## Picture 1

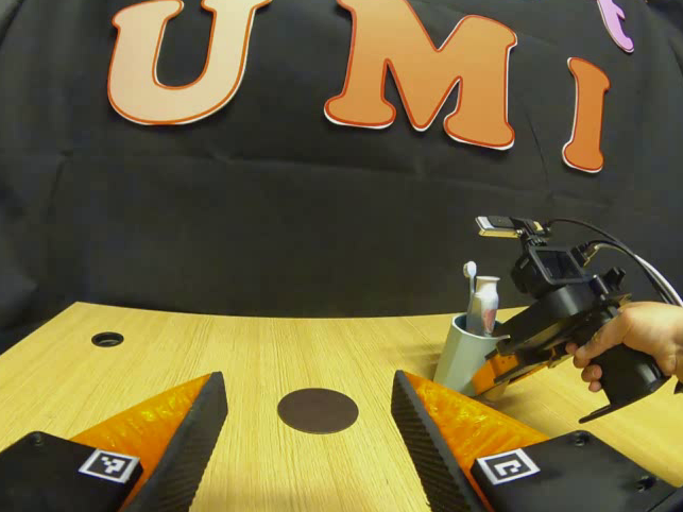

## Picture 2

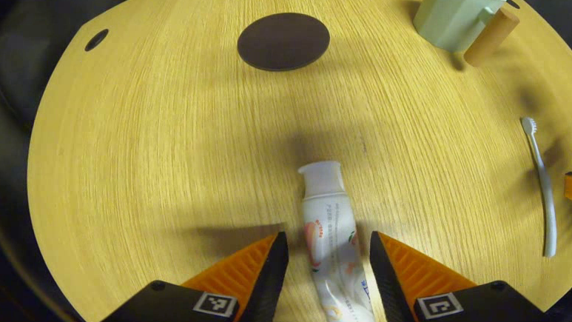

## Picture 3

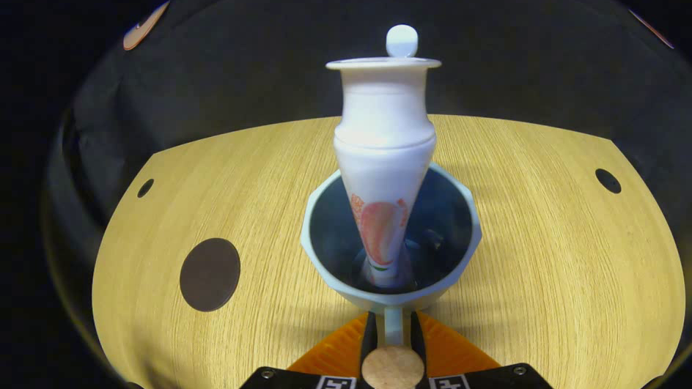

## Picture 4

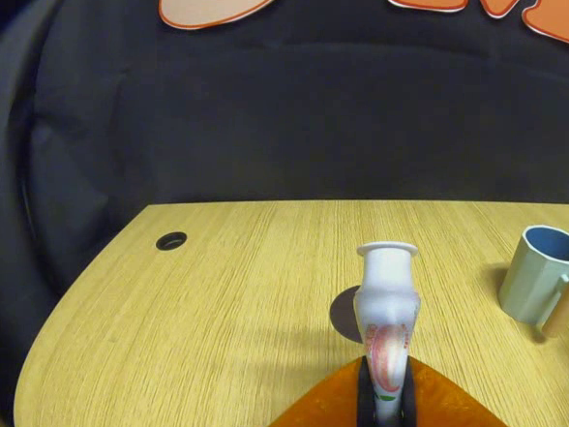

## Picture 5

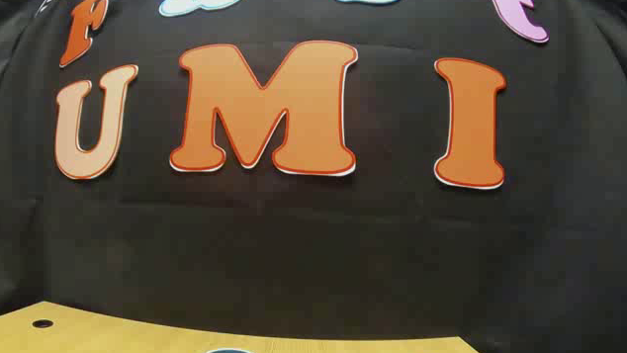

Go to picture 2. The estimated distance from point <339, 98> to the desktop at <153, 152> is nineteen centimetres.
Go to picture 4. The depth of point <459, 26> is thirty-four centimetres.
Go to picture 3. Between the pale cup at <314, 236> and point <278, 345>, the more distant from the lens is point <278, 345>.
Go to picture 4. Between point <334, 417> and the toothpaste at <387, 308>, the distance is five centimetres.
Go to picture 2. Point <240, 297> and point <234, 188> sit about eleven centimetres from each other.
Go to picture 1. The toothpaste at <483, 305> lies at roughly forty centimetres from the camera.
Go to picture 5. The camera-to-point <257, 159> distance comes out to fifty-seven centimetres.
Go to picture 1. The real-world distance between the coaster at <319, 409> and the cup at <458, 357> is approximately twenty centimetres.
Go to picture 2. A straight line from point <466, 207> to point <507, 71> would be twenty-three centimetres long.
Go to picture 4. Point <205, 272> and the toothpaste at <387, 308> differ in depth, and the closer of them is the toothpaste at <387, 308>.
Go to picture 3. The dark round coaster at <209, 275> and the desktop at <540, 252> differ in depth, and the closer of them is the desktop.
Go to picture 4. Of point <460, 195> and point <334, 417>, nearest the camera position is point <334, 417>.
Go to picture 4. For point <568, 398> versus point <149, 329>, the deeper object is point <149, 329>.
